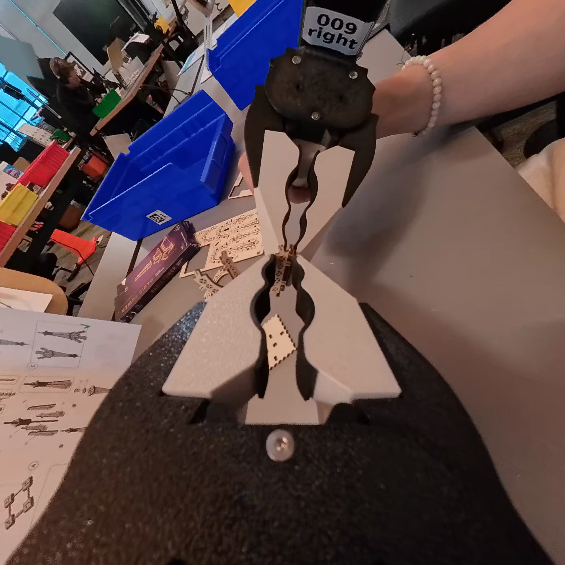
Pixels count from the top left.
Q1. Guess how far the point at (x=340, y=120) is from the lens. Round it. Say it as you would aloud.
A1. Sixteen centimetres

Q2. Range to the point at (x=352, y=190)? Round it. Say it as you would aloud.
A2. Sixteen centimetres

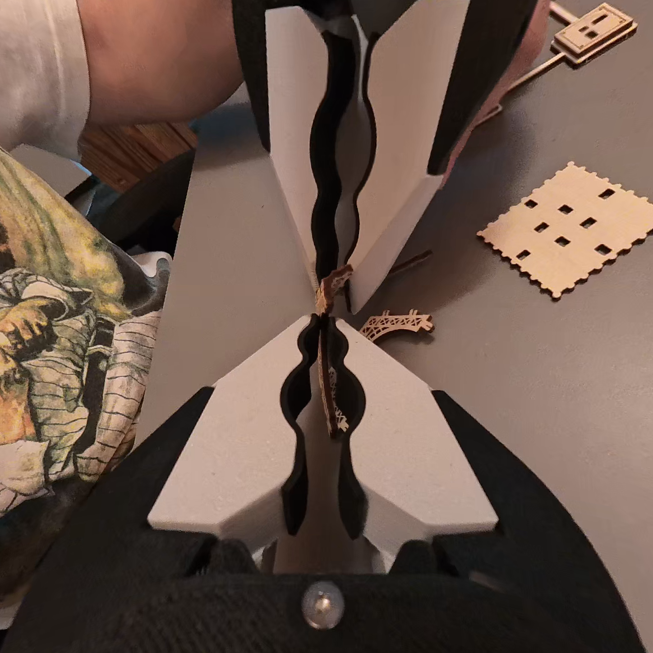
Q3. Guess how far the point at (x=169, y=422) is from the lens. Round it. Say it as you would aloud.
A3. Eight centimetres

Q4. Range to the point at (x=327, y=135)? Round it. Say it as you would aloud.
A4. Fourteen centimetres

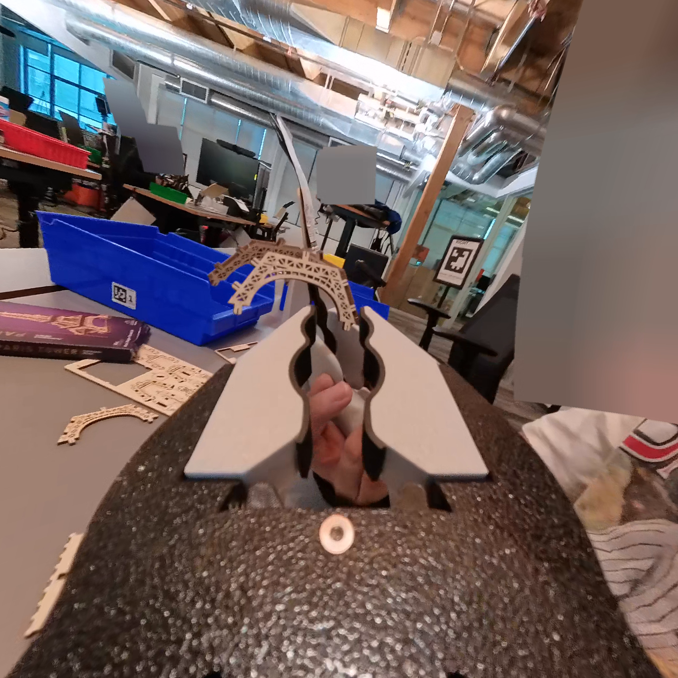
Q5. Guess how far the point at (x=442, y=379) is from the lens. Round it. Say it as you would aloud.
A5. Nine centimetres

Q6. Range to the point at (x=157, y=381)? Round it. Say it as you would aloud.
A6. Thirty-two centimetres

